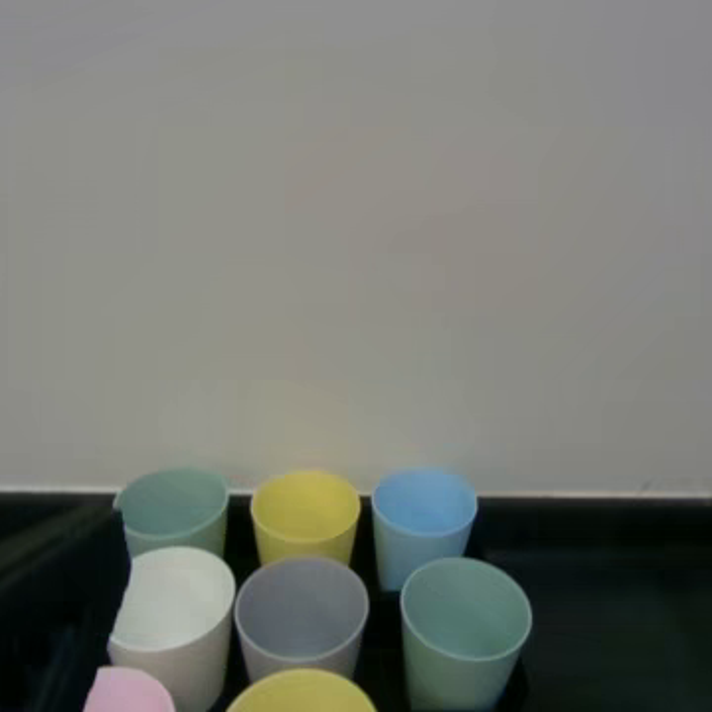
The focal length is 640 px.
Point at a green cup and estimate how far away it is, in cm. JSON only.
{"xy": [465, 604], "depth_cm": 40.1}
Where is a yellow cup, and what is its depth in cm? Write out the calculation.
Location: (307, 501)
Opposite edges: (254, 518), (357, 516)
Size in pixels = √((357 - 254)² + (518 - 516)²) = 103 px
True size ≈ 7.1 cm
Depth = focal length · true size / size in pixels = 640 · 7.1 / 103 = 44.1 cm
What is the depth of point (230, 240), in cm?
42.6
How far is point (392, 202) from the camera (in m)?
0.424
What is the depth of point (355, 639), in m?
0.345
